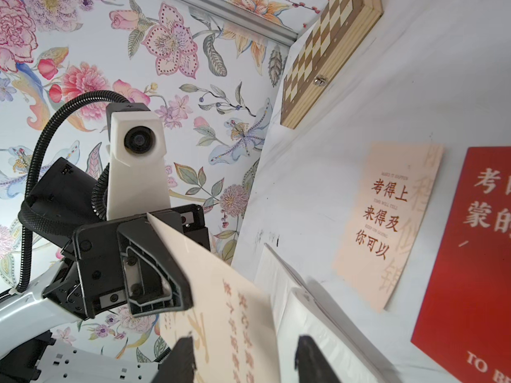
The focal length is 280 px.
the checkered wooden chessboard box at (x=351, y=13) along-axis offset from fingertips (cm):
37
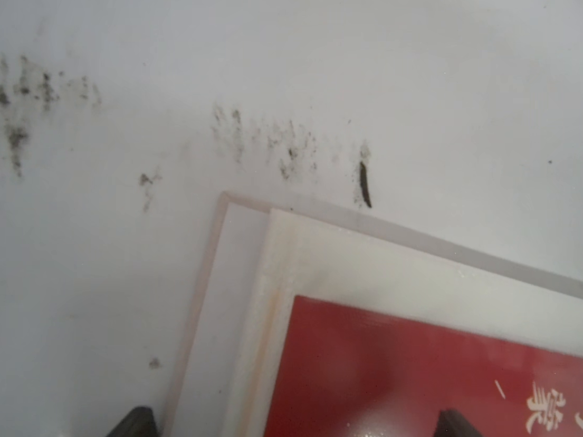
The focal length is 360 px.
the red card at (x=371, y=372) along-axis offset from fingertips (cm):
2
